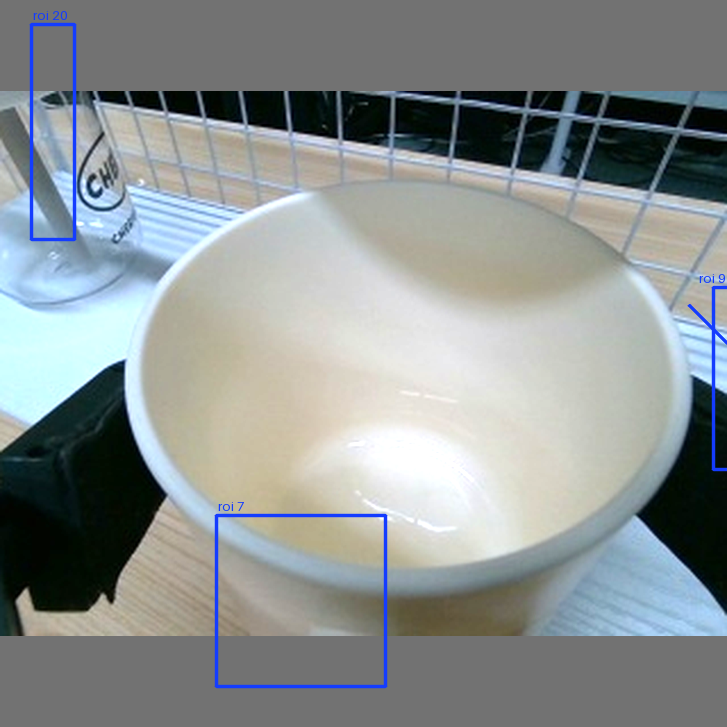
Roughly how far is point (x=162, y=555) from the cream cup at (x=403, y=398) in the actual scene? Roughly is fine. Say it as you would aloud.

Ten centimetres

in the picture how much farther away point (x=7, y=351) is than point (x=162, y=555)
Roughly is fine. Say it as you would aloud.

Four centimetres

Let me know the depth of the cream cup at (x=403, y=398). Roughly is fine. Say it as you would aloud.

Fourteen centimetres

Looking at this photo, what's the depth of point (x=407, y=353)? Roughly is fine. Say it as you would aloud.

Thirteen centimetres

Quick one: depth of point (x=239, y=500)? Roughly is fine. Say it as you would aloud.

Ten centimetres

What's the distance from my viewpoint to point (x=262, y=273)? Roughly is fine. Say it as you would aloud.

Ten centimetres

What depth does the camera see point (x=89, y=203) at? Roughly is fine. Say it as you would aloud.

Nineteen centimetres

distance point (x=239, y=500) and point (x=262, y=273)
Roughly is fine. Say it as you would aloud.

Five centimetres

